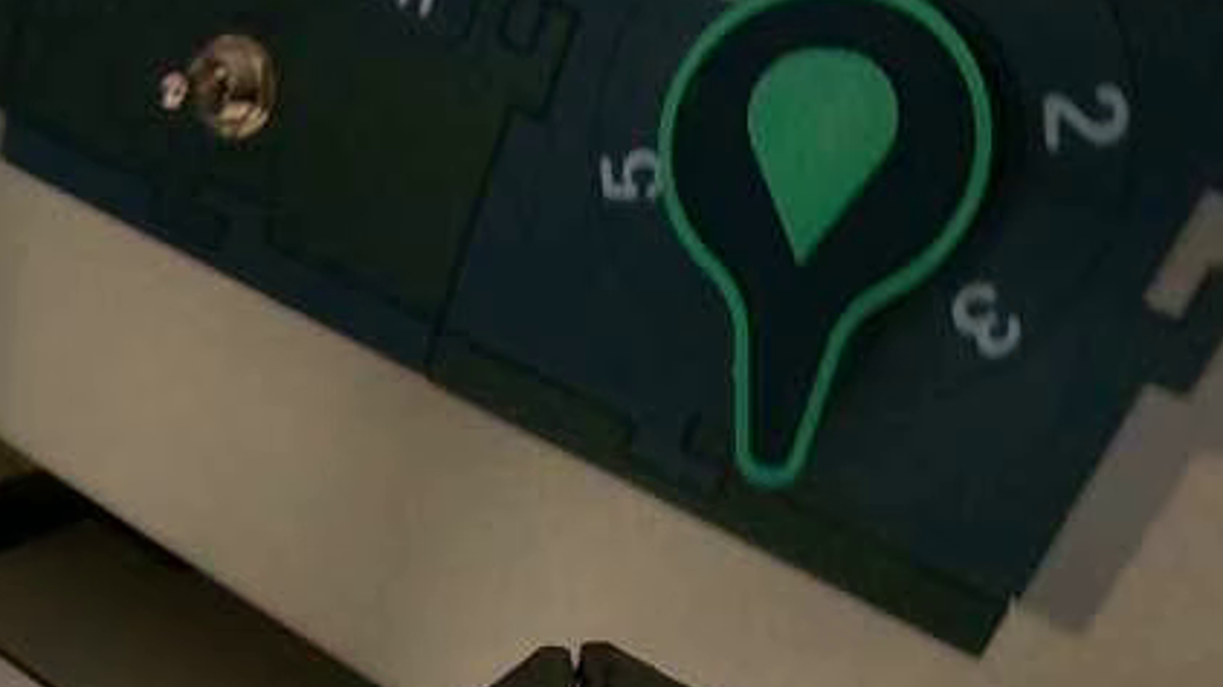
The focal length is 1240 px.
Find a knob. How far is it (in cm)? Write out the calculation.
Location: (827, 155)
Edges: (664, 118), (909, 288)
Size in the image = √((909 − 664)² + (288 − 118)²) = 298 px
Physical size ≈ 3.9 cm
Distance = focal length × physical size / size in the image = 1240 × 3.9 / 298 = 16.2 cm
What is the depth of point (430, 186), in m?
0.202
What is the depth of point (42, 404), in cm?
36.6
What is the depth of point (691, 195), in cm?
16.4
